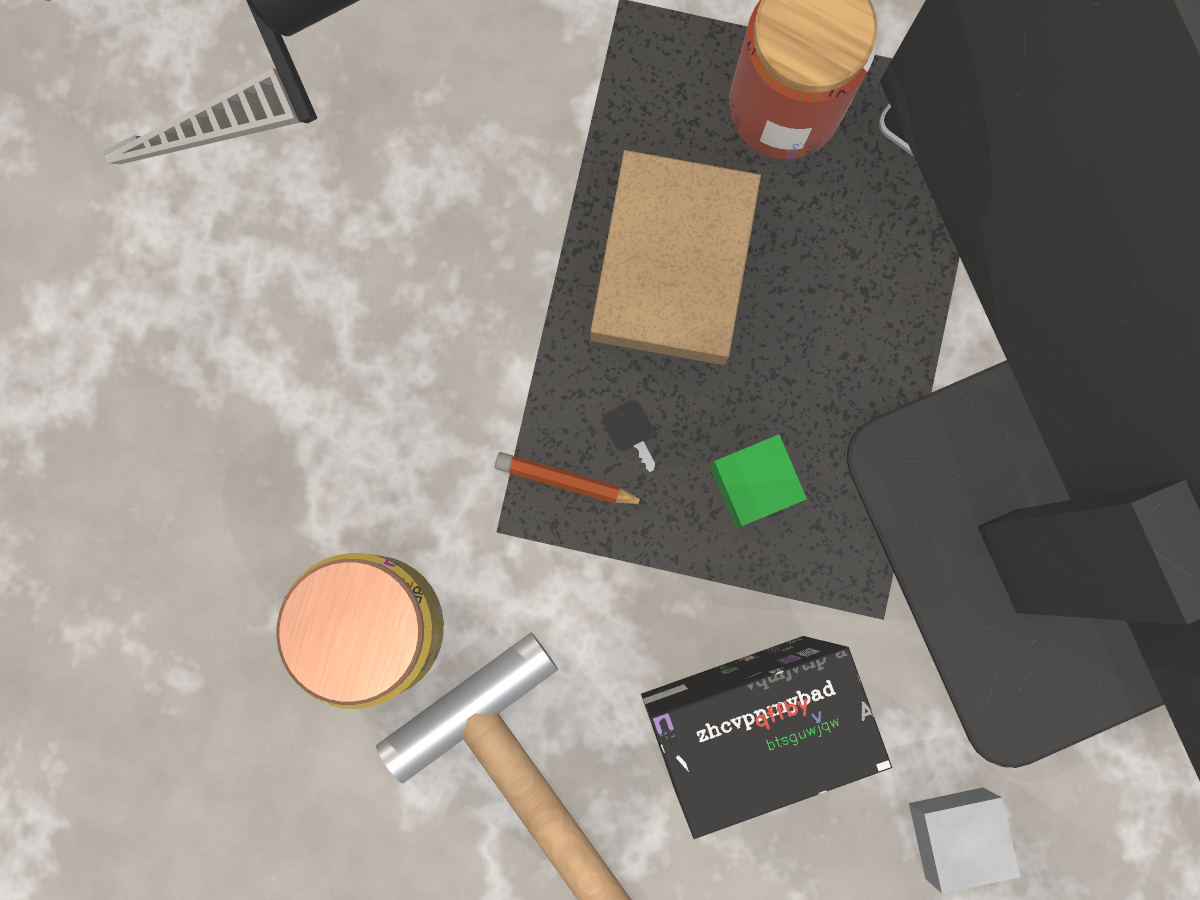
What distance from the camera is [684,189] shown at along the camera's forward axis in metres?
0.93

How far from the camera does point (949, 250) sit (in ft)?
3.16

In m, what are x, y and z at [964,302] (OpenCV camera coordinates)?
(0.218, -0.088, 0.960)

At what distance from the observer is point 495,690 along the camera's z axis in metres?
0.91

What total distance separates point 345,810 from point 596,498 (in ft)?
0.76

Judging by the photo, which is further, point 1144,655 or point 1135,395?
point 1144,655

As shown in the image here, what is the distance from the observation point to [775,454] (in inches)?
35.90

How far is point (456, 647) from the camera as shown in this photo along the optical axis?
0.94 m

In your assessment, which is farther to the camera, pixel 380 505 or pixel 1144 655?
pixel 380 505

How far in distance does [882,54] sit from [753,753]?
1.465ft

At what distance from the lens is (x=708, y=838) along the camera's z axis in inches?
36.75

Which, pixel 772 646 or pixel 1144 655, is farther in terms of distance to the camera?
pixel 772 646

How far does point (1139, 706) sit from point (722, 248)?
359 millimetres

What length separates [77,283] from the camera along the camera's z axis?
95.9 centimetres

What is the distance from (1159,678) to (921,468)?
189mm

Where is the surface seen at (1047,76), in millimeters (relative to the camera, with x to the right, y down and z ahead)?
(178, -149, 639)

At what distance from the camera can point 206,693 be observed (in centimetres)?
93.9
